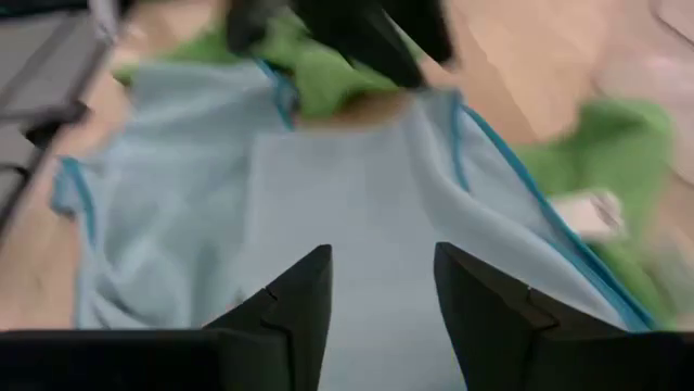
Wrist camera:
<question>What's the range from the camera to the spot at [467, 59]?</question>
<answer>about 33.4 centimeters</answer>
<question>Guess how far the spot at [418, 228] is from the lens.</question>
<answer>about 21.5 centimeters</answer>
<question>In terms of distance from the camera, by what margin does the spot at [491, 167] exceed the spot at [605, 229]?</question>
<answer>about 5.1 centimeters</answer>
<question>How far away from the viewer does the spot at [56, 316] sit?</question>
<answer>about 22.1 centimeters</answer>
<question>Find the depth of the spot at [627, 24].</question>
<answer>about 33.9 centimeters</answer>
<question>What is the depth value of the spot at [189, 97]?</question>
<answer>about 29.2 centimeters</answer>
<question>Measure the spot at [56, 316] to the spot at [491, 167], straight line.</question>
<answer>about 29.3 centimeters</answer>
